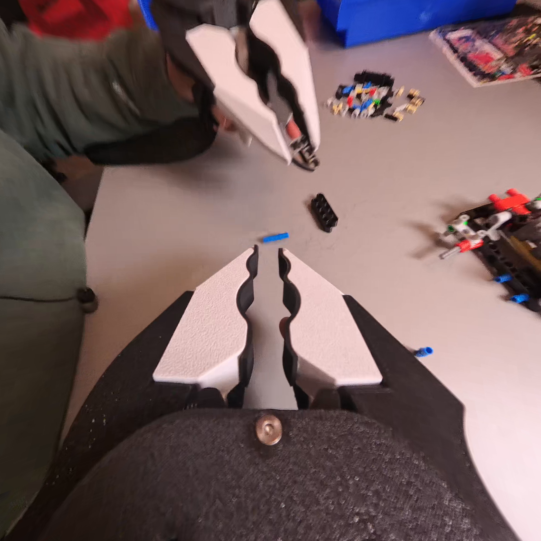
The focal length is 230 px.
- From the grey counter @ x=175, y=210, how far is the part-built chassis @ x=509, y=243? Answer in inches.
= 12.1
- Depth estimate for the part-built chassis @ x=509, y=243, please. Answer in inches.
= 7.2
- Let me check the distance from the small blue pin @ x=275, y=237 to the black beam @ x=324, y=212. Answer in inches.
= 2.1
